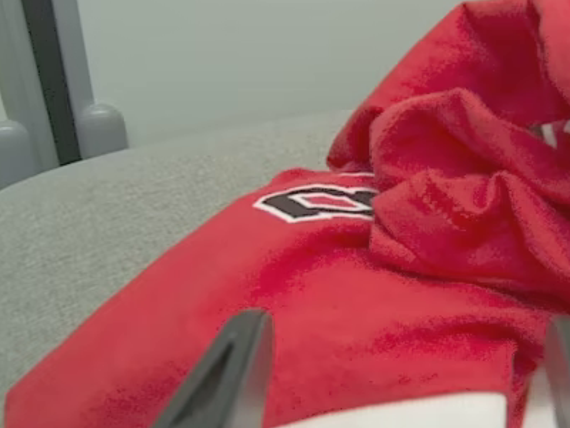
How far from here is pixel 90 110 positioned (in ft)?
2.275

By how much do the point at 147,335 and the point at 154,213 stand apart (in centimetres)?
18.0

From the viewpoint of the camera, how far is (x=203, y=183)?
36.2cm

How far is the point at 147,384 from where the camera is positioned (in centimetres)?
15.5

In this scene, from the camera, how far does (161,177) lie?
373mm

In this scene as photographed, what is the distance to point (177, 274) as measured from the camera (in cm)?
17.9

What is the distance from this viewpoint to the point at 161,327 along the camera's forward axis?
16.5 centimetres

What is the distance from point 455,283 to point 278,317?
41 mm

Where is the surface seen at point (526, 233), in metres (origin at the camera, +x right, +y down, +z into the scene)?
(0.051, 0.004, 0.144)

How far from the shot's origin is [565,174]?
0.481 ft

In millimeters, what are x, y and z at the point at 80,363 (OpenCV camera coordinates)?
(-48, 36, 173)

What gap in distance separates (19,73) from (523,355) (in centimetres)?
60.1

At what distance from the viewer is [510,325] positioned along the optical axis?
0.459 ft

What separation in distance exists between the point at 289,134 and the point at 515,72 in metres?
0.261

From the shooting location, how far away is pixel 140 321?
0.171 metres

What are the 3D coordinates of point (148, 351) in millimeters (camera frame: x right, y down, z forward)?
(-30, 31, 161)

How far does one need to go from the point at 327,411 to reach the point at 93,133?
23.97 inches
